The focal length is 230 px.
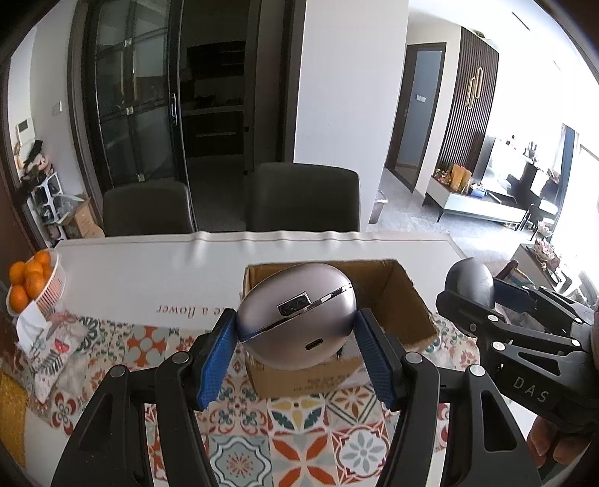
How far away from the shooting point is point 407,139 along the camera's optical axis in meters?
3.146

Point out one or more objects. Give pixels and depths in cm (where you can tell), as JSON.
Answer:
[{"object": "white tablecloth", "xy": [148, 270], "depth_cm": 48.4}, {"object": "patterned tile runner", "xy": [299, 424], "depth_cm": 27.2}, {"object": "printed cloth bag", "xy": [50, 344]}, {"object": "open cardboard box", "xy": [408, 299], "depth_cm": 31.1}, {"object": "silver egg-shaped earbud case", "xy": [295, 314], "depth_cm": 9.9}]

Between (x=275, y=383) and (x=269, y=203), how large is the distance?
616 millimetres

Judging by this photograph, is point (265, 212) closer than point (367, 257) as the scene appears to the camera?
No

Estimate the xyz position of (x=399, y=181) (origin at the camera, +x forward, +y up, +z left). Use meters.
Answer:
(3.071, 0.906, -1.446)

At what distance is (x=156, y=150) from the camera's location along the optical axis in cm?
127.7

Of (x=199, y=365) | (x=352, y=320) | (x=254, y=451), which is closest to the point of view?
(x=199, y=365)

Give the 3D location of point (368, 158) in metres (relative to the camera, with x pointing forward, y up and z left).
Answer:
(1.388, 0.554, -0.447)

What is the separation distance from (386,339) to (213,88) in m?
3.567

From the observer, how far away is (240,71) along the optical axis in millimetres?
2471

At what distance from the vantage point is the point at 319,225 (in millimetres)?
800

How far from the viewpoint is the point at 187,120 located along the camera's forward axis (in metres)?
2.701

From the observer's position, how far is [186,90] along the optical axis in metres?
2.490

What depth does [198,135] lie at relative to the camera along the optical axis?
286.3 centimetres

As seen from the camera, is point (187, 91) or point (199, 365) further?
point (187, 91)

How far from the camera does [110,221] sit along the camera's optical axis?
599 mm

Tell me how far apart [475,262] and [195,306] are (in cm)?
46.3

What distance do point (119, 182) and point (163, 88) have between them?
0.814 metres
